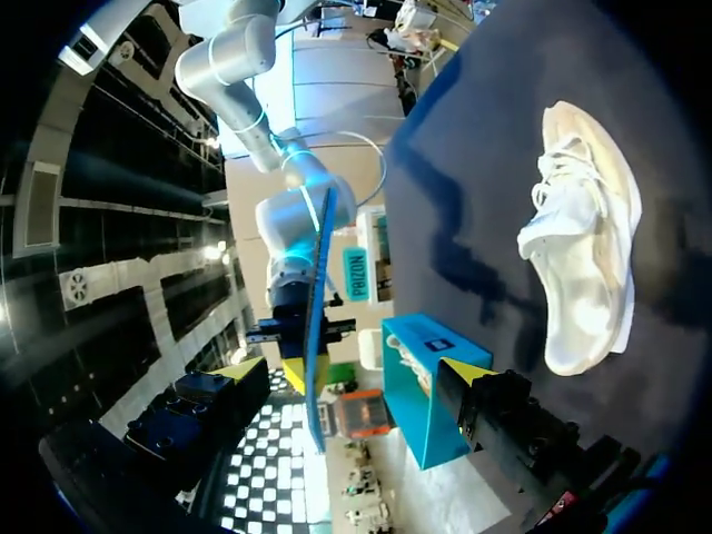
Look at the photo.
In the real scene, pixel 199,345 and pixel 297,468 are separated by 4.7 metres, point to point.
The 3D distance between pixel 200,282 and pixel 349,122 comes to 6.4 metres.
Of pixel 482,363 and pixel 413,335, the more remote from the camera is pixel 413,335.
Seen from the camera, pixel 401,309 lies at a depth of 0.9 metres.
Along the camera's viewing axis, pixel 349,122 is 1.9 metres out.
